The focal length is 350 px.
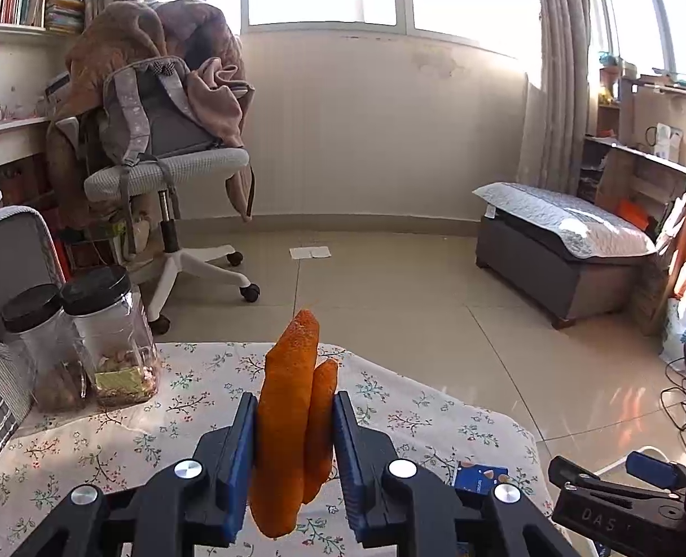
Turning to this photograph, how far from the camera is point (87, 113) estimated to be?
2.623ft

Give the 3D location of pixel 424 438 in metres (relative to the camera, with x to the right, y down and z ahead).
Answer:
(0.095, 0.174, 0.351)

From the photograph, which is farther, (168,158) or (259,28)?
(259,28)

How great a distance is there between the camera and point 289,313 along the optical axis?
1071 mm

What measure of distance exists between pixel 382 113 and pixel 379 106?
0.038 metres

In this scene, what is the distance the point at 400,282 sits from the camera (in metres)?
1.285

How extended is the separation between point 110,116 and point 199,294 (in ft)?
2.287

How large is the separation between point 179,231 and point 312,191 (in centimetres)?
73.5

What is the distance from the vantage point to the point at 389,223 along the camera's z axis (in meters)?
1.792

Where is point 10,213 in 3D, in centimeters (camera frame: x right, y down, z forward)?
(-45.1, -11.2, 31.0)

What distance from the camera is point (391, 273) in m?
1.349

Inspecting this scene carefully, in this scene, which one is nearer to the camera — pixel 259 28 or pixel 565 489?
pixel 565 489

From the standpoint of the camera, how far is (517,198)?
118.8 cm

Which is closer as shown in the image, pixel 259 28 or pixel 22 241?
pixel 22 241

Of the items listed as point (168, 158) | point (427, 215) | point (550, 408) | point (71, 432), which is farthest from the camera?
point (427, 215)

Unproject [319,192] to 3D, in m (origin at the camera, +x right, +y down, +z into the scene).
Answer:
(-0.113, -0.437, 1.728)

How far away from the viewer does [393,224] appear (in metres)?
1.796

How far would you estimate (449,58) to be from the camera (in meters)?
1.446

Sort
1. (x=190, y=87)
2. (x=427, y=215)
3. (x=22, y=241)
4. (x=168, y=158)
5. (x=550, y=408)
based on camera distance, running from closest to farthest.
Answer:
1. (x=22, y=241)
2. (x=550, y=408)
3. (x=168, y=158)
4. (x=190, y=87)
5. (x=427, y=215)

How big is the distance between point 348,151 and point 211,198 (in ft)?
2.406

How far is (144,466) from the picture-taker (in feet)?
0.925

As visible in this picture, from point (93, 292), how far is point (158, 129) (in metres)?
0.740

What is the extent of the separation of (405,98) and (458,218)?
2.261ft
